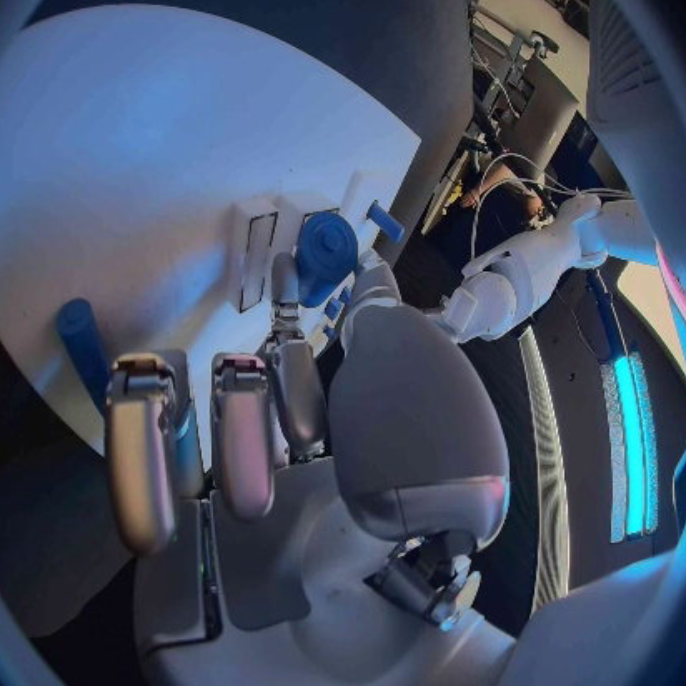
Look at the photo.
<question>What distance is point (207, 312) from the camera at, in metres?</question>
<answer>0.118 metres</answer>
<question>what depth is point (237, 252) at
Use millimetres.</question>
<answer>105 millimetres</answer>
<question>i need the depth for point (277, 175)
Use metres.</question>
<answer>0.103 metres</answer>
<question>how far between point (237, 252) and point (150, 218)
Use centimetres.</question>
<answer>4.8 centimetres</answer>
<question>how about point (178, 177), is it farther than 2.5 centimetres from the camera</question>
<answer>yes</answer>
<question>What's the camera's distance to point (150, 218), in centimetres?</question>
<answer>5.9 centimetres</answer>
